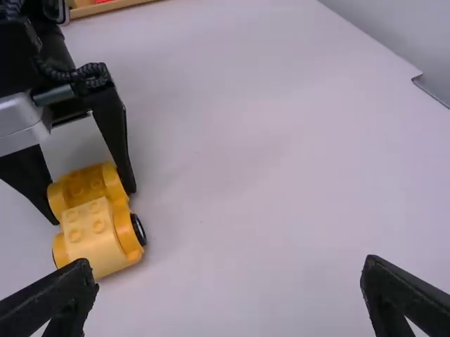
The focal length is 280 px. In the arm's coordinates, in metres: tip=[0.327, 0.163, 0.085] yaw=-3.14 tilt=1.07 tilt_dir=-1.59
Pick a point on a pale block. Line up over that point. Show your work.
Pale block: at (94, 232)
Spot straight below the gripper: (222, 320)
Error right in the picture ≈ -0.089 m
Error up in the picture ≈ 0.048 m
Picture right, in the arm's axes = (cos(yaw), sin(yaw)) = (cos(-3.14), sin(-3.14)) = (-1.000, -0.002)
Picture up, in the arm's axes = (-sin(yaw), cos(yaw)) = (0.002, -1.000)
Move = error right × picture right + error up × picture up = -0.089 × (-1.000, -0.002) + 0.048 × (0.002, -1.000) = (0.089, -0.048) m
New position = tip + move = (0.327, 0.163) + (0.089, -0.048) = (0.416, 0.115) m
Length of the move = √(0.089² + (-0.048)²) = 0.101 m
Already lined up (within 0.02 m)? 0.101 ≥ 0.02, so no
